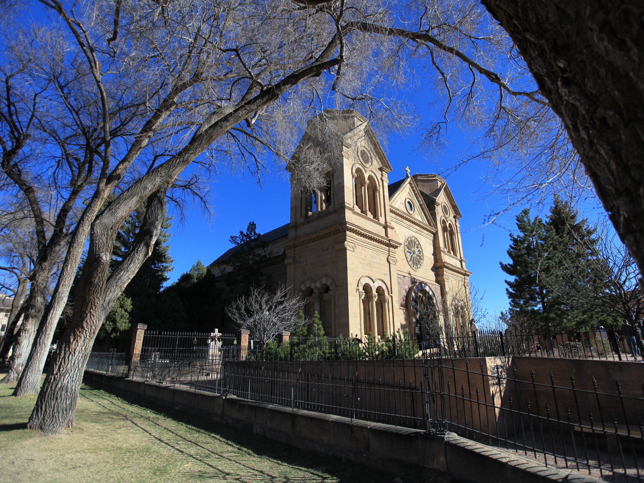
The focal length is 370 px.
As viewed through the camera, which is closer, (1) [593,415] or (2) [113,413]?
(1) [593,415]

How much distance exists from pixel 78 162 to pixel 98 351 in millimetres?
17114

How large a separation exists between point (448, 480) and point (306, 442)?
8.67 feet

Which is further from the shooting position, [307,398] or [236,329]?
[236,329]

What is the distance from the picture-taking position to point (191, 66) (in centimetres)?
852

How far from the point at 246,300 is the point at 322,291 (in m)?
5.73

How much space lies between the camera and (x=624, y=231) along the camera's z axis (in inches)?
58.9

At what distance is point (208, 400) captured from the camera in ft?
29.1

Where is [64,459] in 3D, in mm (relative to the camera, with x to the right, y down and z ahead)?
(-3522, 2996, 5095)

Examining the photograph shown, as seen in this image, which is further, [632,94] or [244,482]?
[244,482]

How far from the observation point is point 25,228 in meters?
19.1

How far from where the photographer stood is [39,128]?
11.8 meters

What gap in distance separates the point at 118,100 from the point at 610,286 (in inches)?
577

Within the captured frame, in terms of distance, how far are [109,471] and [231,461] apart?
162 centimetres

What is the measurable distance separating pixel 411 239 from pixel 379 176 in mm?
4638

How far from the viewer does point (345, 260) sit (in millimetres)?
17182

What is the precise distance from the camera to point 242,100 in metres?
8.20

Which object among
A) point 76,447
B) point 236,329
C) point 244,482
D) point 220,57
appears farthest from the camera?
point 236,329

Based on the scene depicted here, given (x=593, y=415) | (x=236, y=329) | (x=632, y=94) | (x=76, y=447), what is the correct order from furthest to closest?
(x=236, y=329), (x=593, y=415), (x=76, y=447), (x=632, y=94)

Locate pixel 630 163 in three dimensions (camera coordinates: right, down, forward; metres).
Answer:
(1.21, -0.30, 1.40)

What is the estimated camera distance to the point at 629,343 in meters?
8.82

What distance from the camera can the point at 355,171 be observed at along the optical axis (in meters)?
20.0

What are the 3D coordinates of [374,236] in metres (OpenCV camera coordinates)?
(2.74, -0.27, 18.94)
